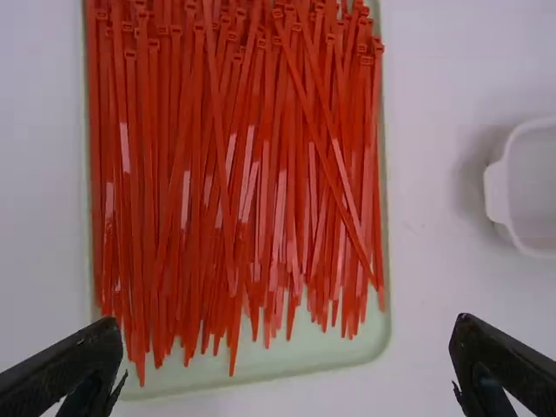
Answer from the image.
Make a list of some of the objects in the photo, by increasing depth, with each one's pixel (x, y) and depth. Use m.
red zip tie: [90, 12], 0.262 m
red zip tie: [123, 165], 0.268 m
red zip tie: [142, 16], 0.268 m
red zip tie: [154, 44], 0.271 m
red zip tie: [175, 30], 0.274 m
red zip tie: [265, 132], 0.298 m
red zip tie: [290, 227], 0.305 m
light green tray: [309, 350], 0.319 m
white plastic container: [520, 179], 0.384 m

